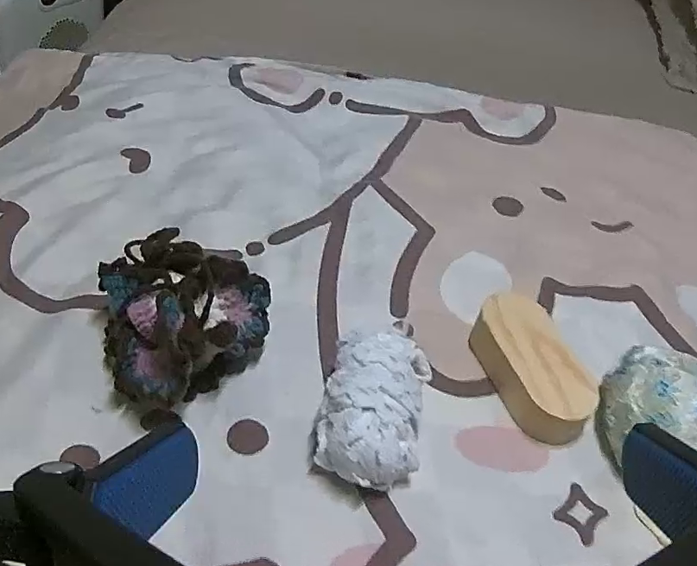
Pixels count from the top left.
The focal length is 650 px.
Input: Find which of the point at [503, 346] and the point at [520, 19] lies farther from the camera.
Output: the point at [520, 19]
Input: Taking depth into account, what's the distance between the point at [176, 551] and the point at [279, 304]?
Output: approximately 158 mm
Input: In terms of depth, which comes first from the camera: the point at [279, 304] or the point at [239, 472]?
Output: the point at [239, 472]
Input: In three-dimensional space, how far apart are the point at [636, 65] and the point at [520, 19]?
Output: approximately 172 mm
